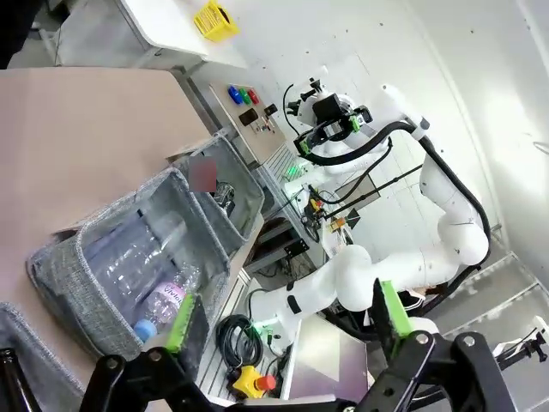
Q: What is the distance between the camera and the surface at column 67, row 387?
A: Approximately 22.1 centimeters.
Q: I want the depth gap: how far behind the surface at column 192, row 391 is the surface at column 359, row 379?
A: Depth difference is 107.6 centimeters.
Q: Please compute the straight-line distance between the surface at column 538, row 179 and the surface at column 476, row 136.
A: Looks like 112.9 centimeters.
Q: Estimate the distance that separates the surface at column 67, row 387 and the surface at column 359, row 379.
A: That's roughly 122.8 centimeters.
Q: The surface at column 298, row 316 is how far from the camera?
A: Estimated at 87.8 centimeters.
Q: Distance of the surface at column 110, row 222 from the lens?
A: It's 38.4 centimeters away.
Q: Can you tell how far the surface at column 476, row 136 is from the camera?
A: About 300.1 centimeters from the camera.
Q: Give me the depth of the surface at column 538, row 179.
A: The surface at column 538, row 179 sits about 203.1 centimeters away.
